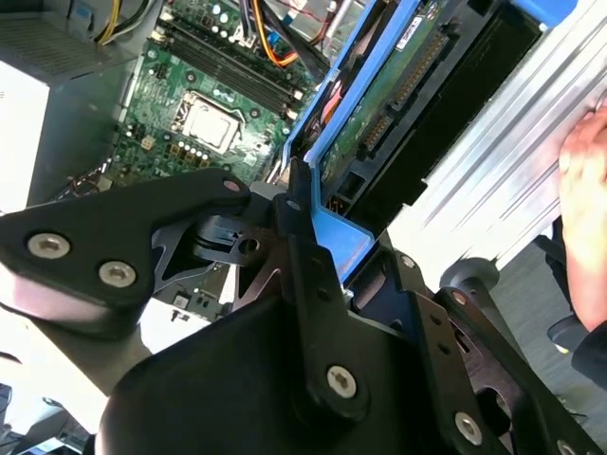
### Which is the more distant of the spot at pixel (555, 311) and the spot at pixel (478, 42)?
spot at pixel (555, 311)

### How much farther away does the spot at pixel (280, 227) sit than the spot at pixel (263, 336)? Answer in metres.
0.030

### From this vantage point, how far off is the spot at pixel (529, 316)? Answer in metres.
1.700

